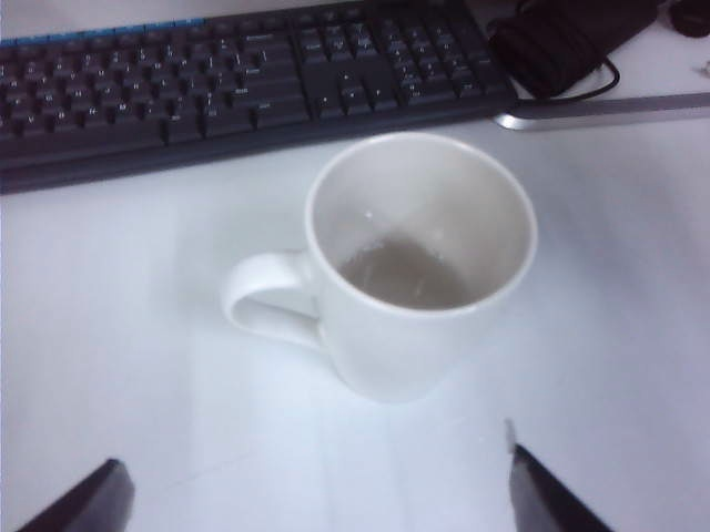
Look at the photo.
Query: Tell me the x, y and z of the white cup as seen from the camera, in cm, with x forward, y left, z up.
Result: (23.8, -2.5, 2.4)
